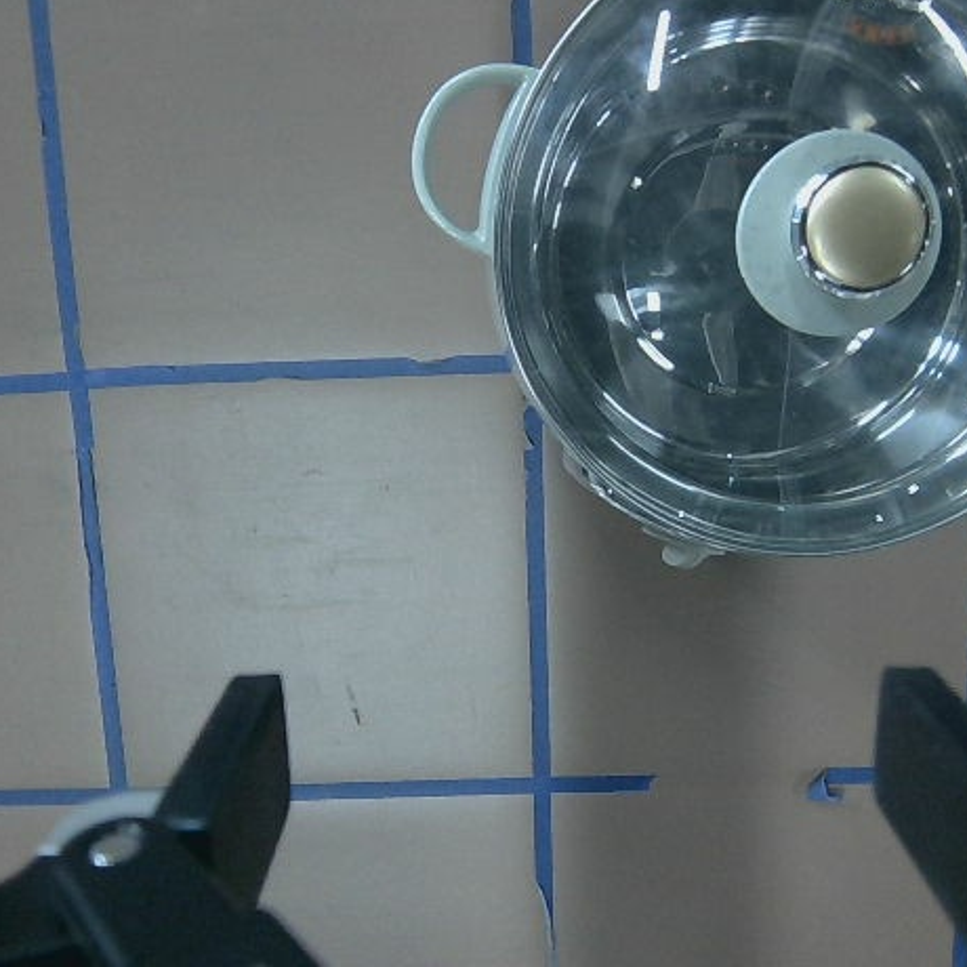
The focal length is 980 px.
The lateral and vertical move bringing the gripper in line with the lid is 8.0 cm right and 8.1 cm up.
